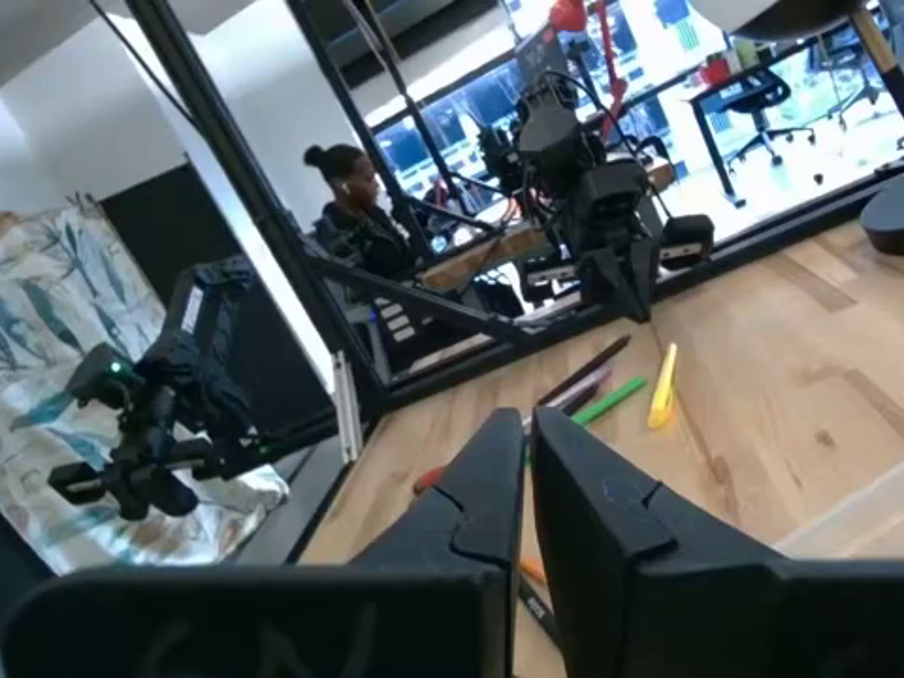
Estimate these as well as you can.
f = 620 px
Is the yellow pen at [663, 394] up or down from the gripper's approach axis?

In the gripper's frame, the vertical direction toward the yellow pen at [663, 394] is down.

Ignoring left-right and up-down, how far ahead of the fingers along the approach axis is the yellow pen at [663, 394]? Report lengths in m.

Measured along the approach axis, the fingertips are short of the yellow pen at [663, 394] by 0.377 m.

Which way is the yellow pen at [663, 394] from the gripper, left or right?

The yellow pen at [663, 394] is positioned to the gripper's right.

